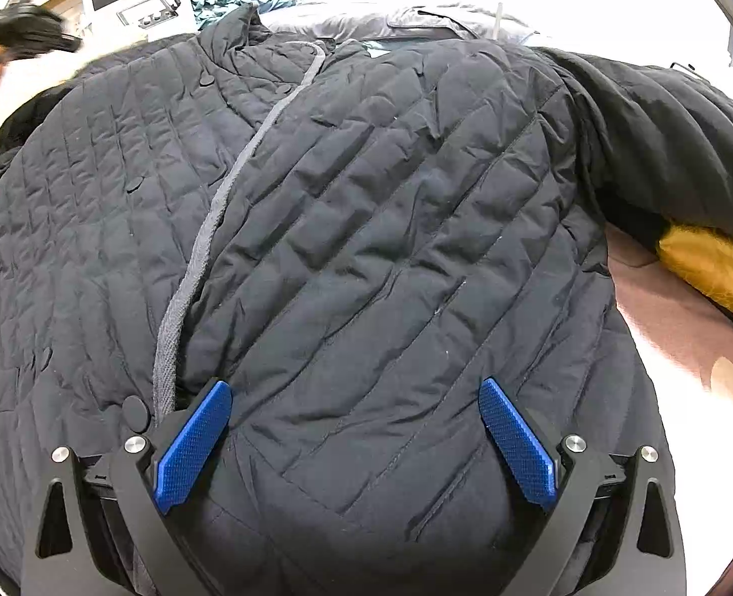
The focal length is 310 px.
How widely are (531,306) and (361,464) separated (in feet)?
0.290

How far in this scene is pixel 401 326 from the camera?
10.6 centimetres

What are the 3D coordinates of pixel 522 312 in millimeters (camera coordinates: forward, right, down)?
(112, 63, 6)

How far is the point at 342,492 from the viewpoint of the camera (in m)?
0.083

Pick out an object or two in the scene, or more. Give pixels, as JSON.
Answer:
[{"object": "black quilted jacket", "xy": [355, 246]}]

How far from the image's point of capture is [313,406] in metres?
0.095

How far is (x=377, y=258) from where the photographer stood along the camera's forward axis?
112 millimetres

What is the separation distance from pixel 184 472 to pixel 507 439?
97 millimetres

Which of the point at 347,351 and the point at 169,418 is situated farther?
the point at 347,351

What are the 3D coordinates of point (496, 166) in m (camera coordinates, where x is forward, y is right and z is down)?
(0.116, 0.057, -0.056)

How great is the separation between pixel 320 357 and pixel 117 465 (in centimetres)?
7.4

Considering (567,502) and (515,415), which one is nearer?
(567,502)

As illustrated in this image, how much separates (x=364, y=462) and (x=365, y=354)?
0.037 metres

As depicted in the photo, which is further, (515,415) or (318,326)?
(318,326)

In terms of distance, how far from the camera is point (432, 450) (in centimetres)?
9.1

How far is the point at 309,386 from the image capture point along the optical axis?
0.322 feet

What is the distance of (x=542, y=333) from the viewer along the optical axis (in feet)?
0.357

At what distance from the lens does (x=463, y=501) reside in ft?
0.261
